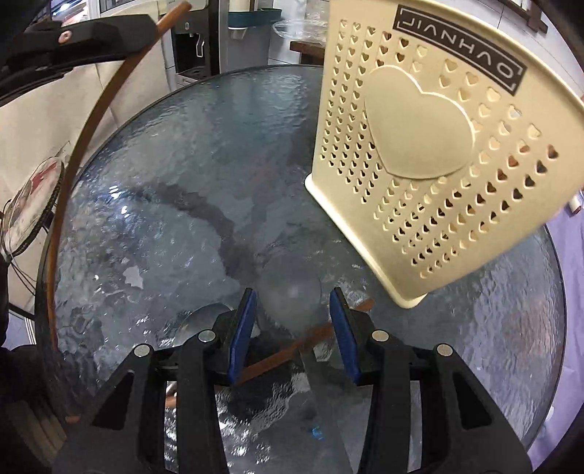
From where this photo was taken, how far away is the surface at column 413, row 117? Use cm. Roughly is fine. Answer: 7cm
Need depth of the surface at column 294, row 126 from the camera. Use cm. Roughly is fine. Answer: 24cm
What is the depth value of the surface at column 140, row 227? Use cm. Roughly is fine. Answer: 16cm
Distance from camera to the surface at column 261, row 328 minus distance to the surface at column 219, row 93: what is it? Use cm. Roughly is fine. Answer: -16cm
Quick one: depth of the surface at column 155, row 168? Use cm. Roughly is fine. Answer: 19cm
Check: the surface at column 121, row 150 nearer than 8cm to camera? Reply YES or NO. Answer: NO
